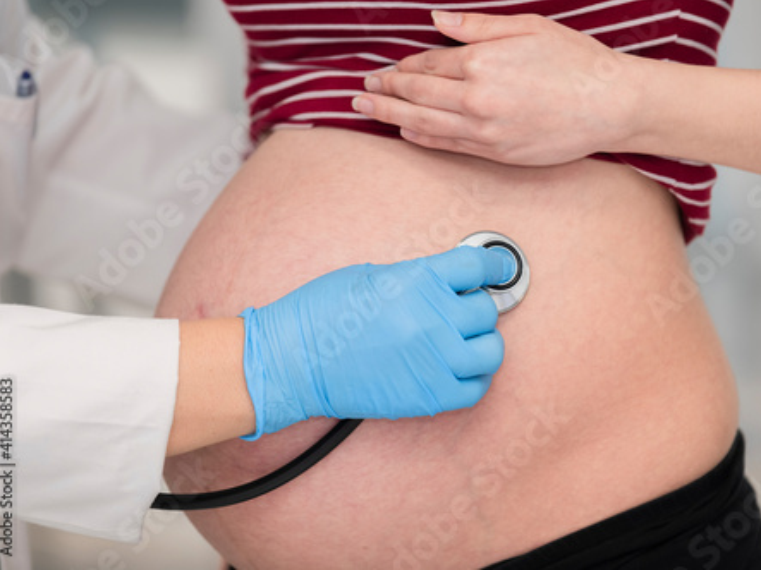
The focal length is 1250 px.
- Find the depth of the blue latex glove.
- around 70.2 centimeters
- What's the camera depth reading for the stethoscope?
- around 71.9 centimeters
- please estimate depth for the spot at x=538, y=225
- around 73.8 centimeters
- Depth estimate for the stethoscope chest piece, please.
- around 72.5 centimeters
